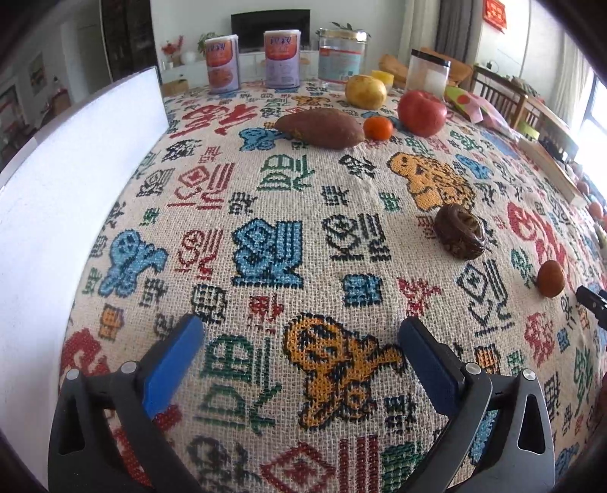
farther one between the spot at 387,104 and the spot at 302,254 = the spot at 387,104
real distance the spot at 387,104 to the spot at 447,335 = 0.379 metres
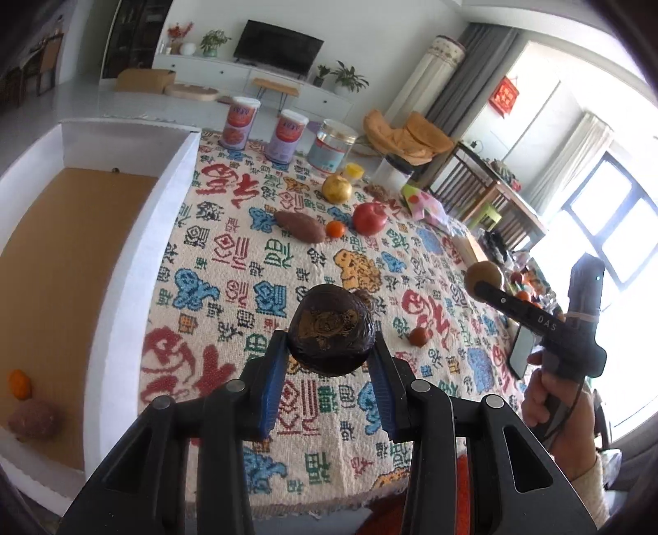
farther one between the spot at 189,232 and the spot at 209,136 = the spot at 209,136
real distance the spot at 214,349 to the spot at 348,58 = 3.059 metres
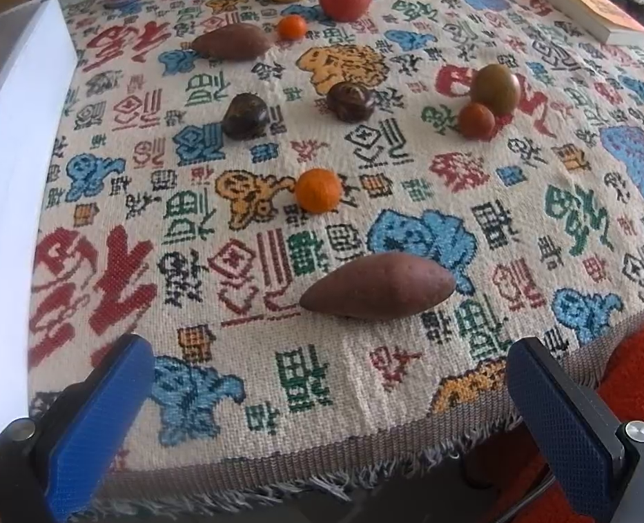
farther one between the spot at 591,40 and the spot at 635,228 = the spot at 591,40
real distance the spot at 206,344 to the spot at 635,228 = 0.341 metres
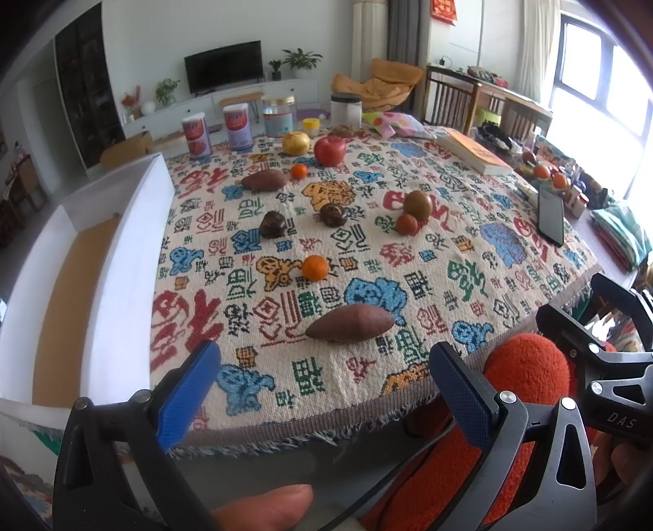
farther one between the spot at 355,280 and the spot at 333,166 = the spot at 333,166
real distance the spot at 119,248 to the spot at 377,382 = 0.319 metres
